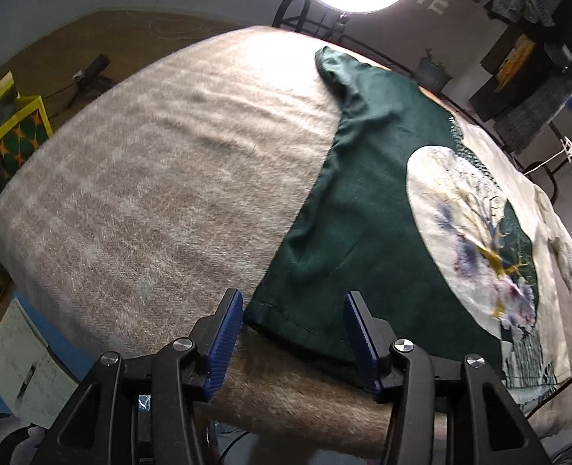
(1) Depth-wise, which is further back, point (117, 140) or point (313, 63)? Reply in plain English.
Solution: Point (313, 63).
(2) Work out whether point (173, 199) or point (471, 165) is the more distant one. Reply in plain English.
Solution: Point (471, 165) lies farther out.
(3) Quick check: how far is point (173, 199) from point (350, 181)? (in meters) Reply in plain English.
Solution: The distance is about 0.135m.
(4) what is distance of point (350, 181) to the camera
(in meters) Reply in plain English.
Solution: Somewhere near 0.201m.
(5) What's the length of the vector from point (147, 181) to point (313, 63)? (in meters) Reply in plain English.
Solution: 0.329m
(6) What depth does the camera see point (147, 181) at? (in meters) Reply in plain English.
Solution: Somewhere near 0.156m.
